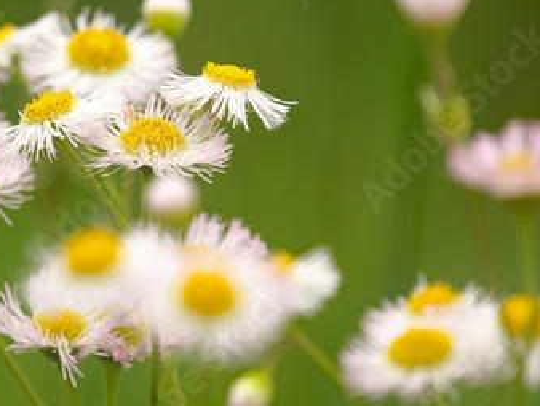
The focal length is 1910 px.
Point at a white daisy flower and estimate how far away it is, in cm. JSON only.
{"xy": [96, 58], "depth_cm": 29.7}
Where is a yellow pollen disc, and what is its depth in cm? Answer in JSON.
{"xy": [152, 136], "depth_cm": 24.8}
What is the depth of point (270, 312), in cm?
20.5
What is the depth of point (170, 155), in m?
0.248
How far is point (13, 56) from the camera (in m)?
0.305
